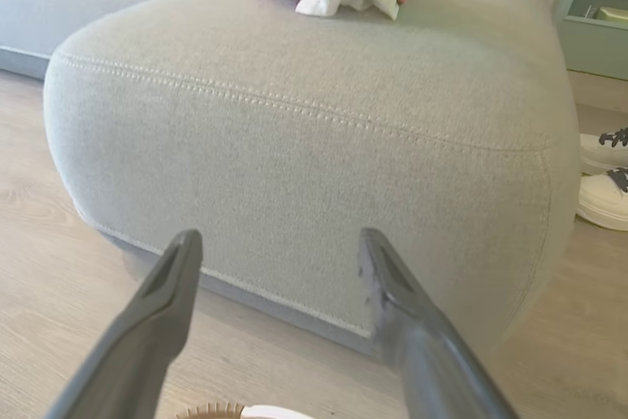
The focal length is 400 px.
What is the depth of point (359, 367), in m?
0.501
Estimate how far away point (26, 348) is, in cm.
50.5
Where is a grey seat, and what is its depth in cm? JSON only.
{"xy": [301, 139], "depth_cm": 32.9}
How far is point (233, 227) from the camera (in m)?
0.404
